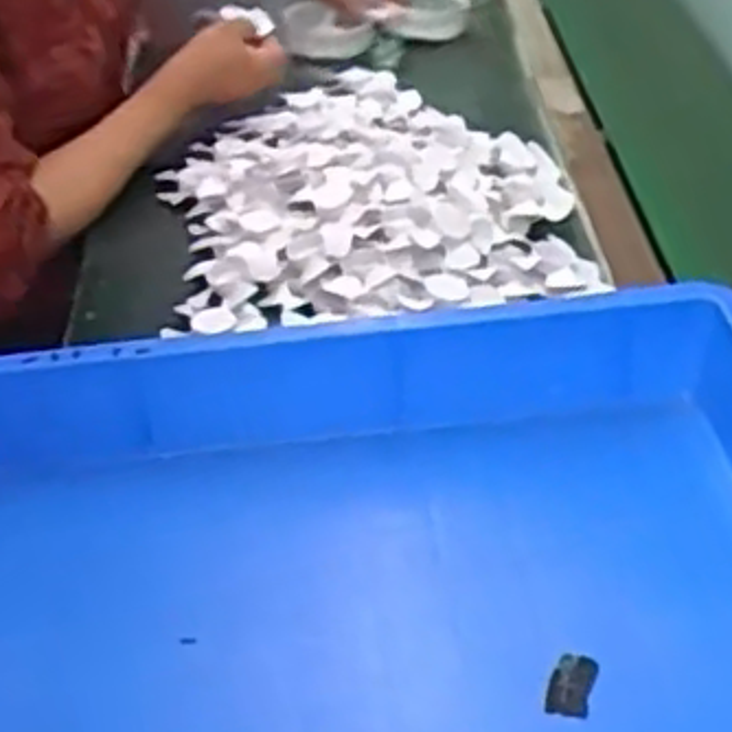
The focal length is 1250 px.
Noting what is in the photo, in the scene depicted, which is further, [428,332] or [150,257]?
[150,257]

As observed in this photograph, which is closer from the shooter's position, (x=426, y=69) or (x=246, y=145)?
(x=246, y=145)

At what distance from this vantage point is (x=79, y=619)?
2.176 ft

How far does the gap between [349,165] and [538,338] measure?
0.27 m

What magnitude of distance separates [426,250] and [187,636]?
1.161 ft

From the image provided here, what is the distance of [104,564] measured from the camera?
0.70 meters

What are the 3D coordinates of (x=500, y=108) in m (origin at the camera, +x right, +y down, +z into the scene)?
(0.124, -0.237, 1.173)

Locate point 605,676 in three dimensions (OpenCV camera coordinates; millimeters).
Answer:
(118, 153, 615)

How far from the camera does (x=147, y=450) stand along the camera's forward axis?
75.5cm

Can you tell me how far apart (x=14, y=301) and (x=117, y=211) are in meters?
0.12

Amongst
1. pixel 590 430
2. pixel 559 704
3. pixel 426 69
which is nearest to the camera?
pixel 559 704

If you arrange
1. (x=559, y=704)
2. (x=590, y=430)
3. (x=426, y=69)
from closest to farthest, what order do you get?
1. (x=559, y=704)
2. (x=590, y=430)
3. (x=426, y=69)

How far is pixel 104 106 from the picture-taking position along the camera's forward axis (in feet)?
3.32

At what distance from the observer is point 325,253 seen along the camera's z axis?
2.971 ft

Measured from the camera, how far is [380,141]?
1.01 m

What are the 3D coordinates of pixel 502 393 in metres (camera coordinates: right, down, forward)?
(0.083, 0.017, 0.769)

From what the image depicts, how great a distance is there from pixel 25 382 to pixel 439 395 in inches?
9.80

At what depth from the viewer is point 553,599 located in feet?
2.17

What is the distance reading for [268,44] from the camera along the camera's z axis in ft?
3.72

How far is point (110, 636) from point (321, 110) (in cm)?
59.4

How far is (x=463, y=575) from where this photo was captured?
0.68 m

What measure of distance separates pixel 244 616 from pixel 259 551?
49mm

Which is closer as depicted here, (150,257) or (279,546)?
(279,546)
